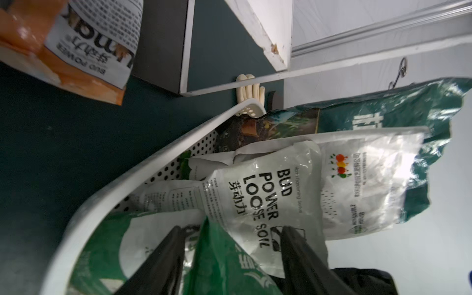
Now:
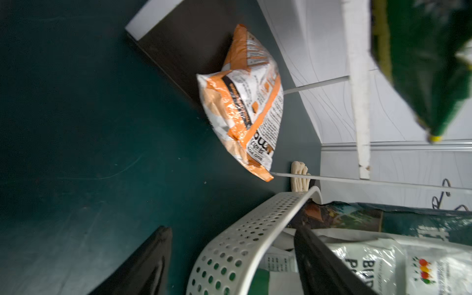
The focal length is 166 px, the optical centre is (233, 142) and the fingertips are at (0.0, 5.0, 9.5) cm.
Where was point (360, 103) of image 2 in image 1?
out of view
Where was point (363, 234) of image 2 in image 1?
[281, 142]
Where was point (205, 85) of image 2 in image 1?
out of view
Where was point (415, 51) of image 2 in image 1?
out of view
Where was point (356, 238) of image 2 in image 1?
[275, 148]
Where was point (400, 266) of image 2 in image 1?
[317, 167]
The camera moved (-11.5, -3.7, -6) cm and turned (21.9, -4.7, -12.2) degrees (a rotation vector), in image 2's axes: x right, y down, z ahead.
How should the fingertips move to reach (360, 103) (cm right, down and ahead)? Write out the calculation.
Match in image 1: out of view, so can't triangulate
Estimated depth ≈ 12.9 cm
Right of the camera ≈ 10.0 cm
Down from the camera ≈ -2.9 cm
Offset = (right, down, depth) - fingertips = (10.0, -2.9, 12.9) - (0.0, 5.0, 9.5) = (10.0, -7.9, 3.4) cm
Between the fingers? no
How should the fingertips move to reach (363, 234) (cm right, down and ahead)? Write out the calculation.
Match in image 1: (281, 142)
Lens distortion: small
Without the rotation = (281, 142) rotated by (-21.9, 4.7, 12.2) degrees = (293, 223)
Disparity in x = 293 - 363 = -70 px
Pixels from centre = 293 - 233 = 60 px
Depth = (focal length × move right - pixels from centre × move ahead) / disparity = (166 × (-11.5) - 60 × (-6)) / (-70) = (-1909 - (-360)) / (-70) = -1549 / (-70) = 22.1 cm
Right of the camera ≈ 17.4 cm
Down from the camera ≈ 11.5 cm
Offset = (right, down, depth) - fingertips = (17.4, 11.5, 22.1) - (0.0, 5.0, 9.5) = (17.4, 6.5, 12.6) cm
Between the fingers? no
